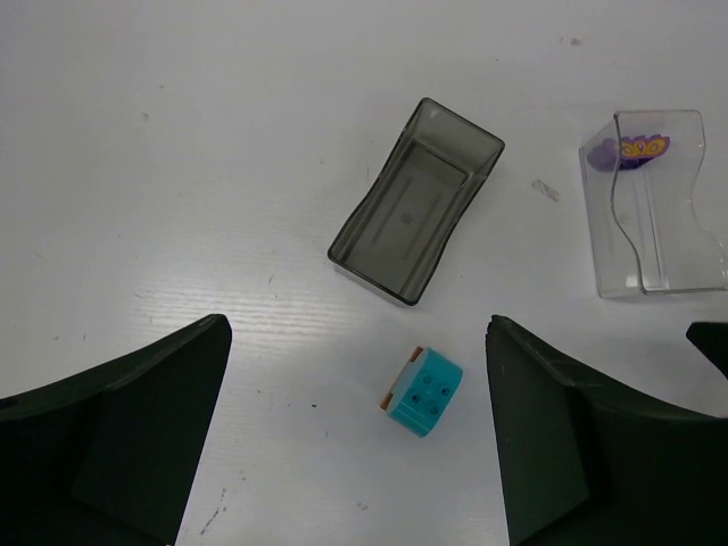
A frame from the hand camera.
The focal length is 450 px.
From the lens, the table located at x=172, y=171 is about 41cm away.
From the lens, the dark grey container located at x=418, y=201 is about 42cm away.
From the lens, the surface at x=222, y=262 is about 40cm away.
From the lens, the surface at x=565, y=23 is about 46cm away.
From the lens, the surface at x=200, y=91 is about 42cm away.
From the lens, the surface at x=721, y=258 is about 44cm away.
